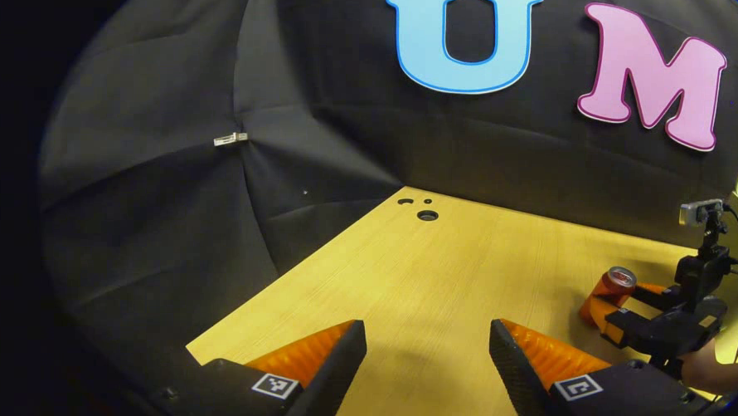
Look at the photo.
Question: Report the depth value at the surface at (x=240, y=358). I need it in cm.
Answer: 30.1

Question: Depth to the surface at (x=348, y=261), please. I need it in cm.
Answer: 51.5

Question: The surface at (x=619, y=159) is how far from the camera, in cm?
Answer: 36.1

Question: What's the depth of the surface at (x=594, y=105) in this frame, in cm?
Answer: 34.0

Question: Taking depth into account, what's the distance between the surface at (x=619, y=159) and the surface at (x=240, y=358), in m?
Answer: 0.812

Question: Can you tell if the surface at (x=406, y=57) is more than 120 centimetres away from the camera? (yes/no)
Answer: no

